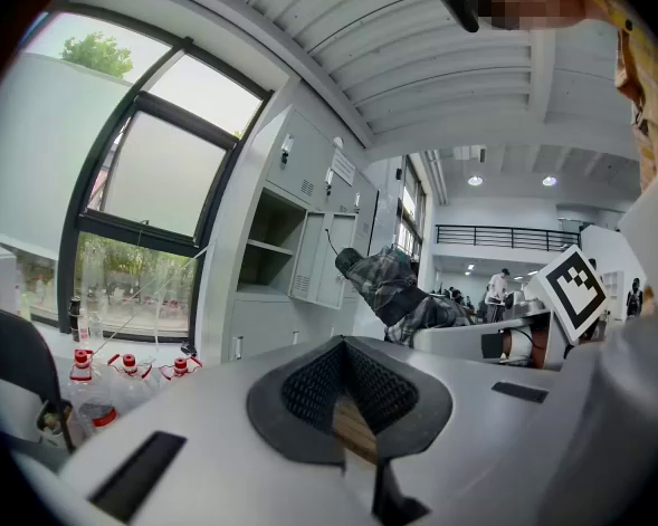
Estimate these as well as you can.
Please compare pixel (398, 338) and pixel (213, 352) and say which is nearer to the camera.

Pixel (398, 338).

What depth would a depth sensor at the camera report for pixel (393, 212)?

Approx. 171.5 cm.

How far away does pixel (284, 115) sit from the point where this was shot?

Approx. 65.4 cm.

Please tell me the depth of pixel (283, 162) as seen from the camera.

Approx. 66.9 cm.

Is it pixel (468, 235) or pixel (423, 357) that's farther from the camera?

Pixel (468, 235).

